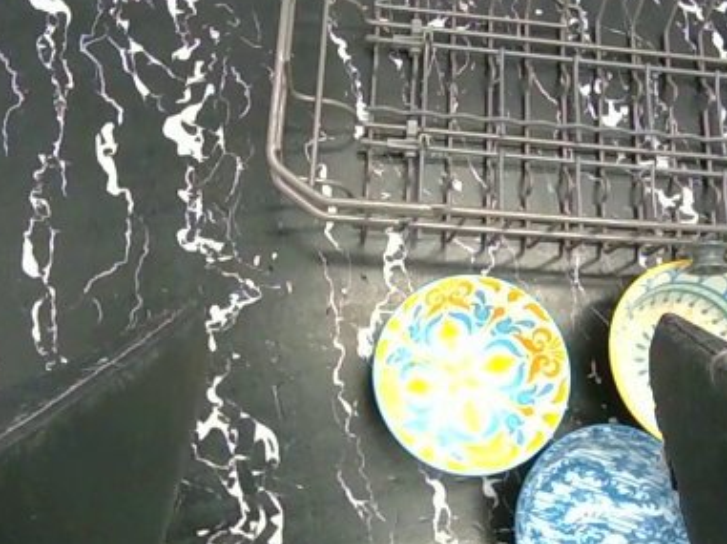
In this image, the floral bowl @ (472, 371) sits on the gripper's right.
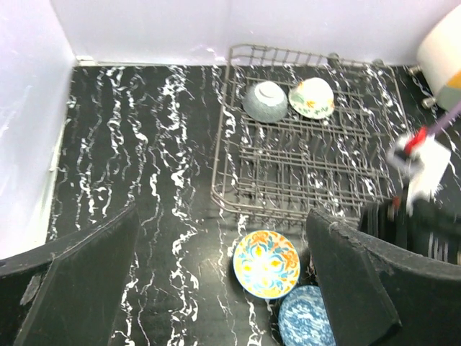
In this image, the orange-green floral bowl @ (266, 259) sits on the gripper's right.
